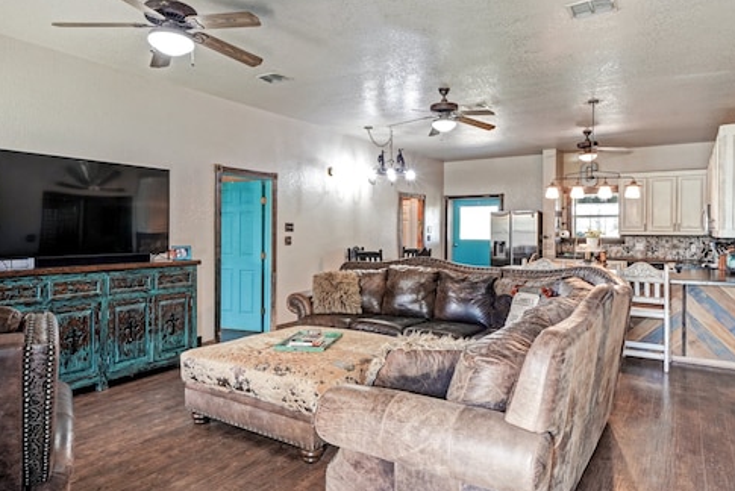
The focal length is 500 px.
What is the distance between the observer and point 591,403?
7.74 ft

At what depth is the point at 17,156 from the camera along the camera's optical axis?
3752 millimetres

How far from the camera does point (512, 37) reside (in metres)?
3.73

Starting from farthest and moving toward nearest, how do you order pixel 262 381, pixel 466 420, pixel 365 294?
pixel 365 294
pixel 262 381
pixel 466 420

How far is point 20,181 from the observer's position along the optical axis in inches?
149

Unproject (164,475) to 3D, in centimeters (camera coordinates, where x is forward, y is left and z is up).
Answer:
(266, 107, -121)

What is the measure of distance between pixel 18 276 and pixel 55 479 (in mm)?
2369

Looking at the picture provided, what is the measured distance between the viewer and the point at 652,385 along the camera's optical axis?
13.7 feet

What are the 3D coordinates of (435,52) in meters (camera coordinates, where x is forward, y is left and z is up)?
(4.08, -0.57, 1.60)

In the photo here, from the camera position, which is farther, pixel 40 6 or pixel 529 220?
pixel 529 220

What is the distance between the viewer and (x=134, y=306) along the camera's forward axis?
4258 millimetres

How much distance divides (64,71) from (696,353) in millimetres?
6301

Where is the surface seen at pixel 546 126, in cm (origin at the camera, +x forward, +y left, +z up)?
(674, -246, 163)

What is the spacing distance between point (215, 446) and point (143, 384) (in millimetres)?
1586

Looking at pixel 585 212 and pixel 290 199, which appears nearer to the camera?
pixel 290 199

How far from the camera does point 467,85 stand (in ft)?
16.2

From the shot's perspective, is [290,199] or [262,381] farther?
[290,199]

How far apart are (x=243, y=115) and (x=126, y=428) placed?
3773mm

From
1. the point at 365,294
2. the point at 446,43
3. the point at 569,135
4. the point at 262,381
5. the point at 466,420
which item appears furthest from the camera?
the point at 569,135

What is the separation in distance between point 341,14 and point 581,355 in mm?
2696

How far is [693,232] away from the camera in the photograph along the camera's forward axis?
288 inches

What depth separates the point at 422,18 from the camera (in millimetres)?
3450

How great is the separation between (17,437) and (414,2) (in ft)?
10.0
